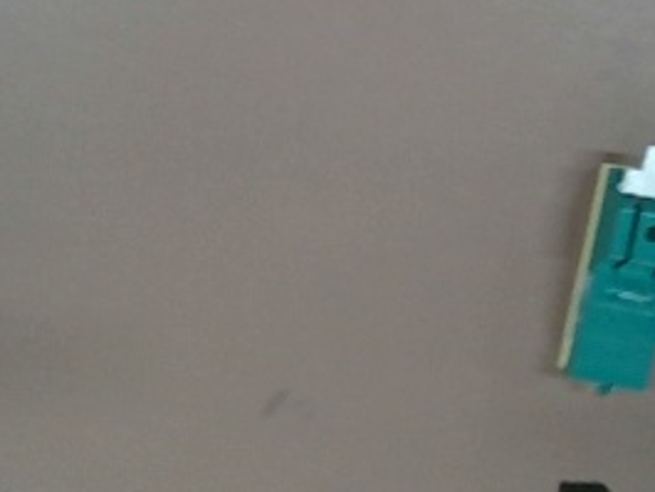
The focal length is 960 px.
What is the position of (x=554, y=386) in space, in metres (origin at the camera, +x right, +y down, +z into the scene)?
(0.133, 0.082, 0.568)

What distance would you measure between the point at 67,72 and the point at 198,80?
75 mm

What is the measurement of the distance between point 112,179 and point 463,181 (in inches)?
7.93

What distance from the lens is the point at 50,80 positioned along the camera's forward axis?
0.541m

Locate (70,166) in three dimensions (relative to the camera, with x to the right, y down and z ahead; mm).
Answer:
(-148, -46, 550)

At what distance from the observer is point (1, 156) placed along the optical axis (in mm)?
550

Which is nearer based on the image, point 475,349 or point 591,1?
point 591,1

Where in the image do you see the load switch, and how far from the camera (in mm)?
(636, 275), 513 mm

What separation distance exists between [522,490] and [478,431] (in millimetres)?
46

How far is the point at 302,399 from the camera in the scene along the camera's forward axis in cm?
57.3

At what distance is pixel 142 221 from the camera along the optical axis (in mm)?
555

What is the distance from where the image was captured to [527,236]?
55.2cm

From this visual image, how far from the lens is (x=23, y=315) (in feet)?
1.859

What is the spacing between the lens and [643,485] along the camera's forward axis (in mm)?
578

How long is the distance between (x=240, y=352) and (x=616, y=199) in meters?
0.230

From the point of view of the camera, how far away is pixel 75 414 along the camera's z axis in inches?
22.72

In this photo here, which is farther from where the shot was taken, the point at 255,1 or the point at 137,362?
the point at 137,362
